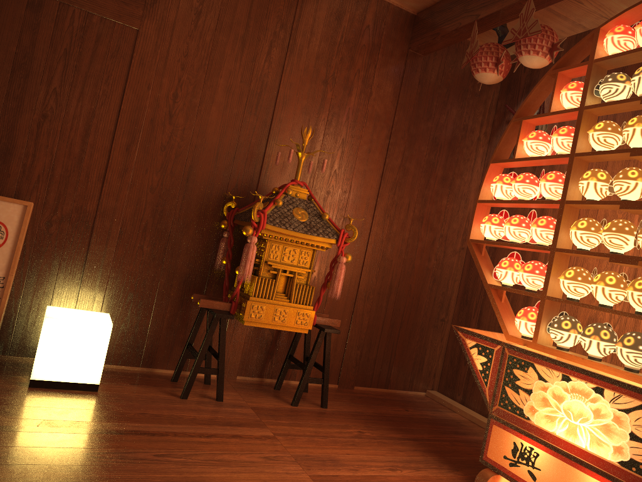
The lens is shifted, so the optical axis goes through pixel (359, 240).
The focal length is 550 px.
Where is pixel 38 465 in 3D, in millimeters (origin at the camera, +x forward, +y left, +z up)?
(1756, 1018, -710)

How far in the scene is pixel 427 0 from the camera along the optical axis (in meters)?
3.50

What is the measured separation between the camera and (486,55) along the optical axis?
110 inches

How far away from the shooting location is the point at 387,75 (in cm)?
364

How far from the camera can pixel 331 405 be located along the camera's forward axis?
3159 millimetres

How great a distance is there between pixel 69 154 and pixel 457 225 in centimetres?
249

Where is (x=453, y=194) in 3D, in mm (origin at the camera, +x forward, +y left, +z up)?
(3950, -669, 328)

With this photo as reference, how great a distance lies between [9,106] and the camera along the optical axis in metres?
2.69

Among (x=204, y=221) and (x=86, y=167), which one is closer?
(x=86, y=167)

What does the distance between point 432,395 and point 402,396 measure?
0.26 metres

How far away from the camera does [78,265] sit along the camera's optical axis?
288 centimetres

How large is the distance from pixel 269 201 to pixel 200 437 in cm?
126

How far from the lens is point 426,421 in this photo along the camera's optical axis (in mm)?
3255

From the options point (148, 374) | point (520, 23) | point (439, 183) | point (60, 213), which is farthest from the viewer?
point (439, 183)

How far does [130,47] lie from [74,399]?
5.85ft

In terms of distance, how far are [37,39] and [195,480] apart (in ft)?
7.34

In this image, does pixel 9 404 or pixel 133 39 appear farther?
pixel 133 39

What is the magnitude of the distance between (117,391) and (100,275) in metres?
0.65

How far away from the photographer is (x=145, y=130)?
9.79 feet

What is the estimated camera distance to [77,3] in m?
2.79

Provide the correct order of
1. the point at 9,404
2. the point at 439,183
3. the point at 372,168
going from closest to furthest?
1. the point at 9,404
2. the point at 372,168
3. the point at 439,183

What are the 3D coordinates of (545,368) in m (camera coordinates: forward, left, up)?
(2.27, -0.76, -0.52)

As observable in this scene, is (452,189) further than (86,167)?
Yes
